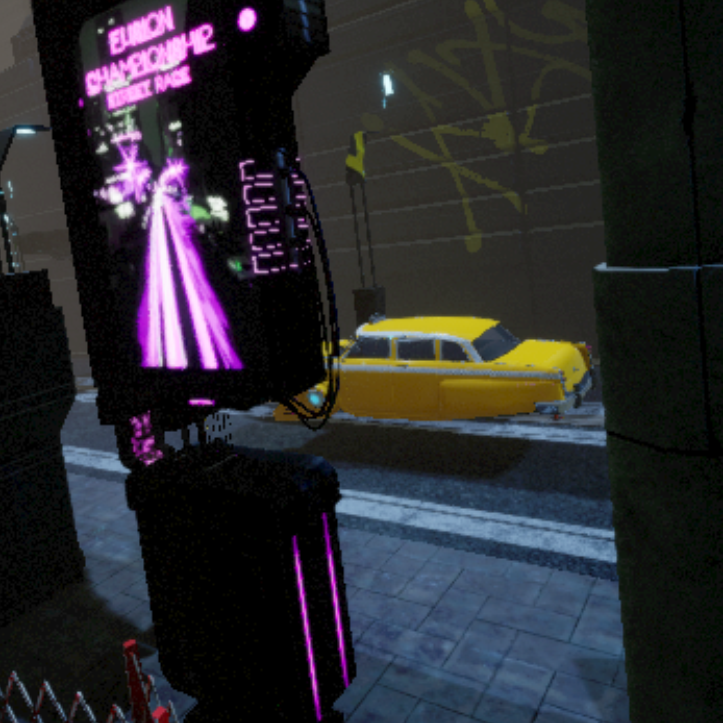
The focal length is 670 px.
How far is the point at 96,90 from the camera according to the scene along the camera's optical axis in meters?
4.58

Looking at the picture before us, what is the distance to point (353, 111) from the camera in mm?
18006

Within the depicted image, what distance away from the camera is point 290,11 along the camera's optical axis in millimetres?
3739

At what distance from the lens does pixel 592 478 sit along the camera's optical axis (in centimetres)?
1002

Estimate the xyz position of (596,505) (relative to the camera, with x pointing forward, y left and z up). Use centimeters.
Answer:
(919, -283, -173)

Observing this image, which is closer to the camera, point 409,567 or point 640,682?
point 640,682

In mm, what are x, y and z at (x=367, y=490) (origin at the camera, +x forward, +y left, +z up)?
(10130, -13, -1843)

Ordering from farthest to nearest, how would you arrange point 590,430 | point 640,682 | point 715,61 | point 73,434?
point 73,434 → point 590,430 → point 640,682 → point 715,61

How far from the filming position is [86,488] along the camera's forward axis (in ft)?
36.3

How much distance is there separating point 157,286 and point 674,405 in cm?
344

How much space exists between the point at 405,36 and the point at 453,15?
1.30 m

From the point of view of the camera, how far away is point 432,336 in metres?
10.4

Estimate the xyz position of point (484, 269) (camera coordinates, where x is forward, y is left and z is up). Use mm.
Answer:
(17478, -2969, 2394)

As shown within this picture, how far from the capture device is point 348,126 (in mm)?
18161

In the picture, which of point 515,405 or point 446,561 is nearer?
point 446,561

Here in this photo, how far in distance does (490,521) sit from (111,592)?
15.4ft

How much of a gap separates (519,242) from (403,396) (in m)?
7.65

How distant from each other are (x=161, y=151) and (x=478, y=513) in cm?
648

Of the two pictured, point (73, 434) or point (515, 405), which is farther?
point (73, 434)

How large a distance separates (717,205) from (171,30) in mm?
3405

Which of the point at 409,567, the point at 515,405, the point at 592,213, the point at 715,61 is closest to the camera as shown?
the point at 715,61

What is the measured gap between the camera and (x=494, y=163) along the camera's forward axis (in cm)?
1645

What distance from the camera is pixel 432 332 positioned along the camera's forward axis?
34.5 ft
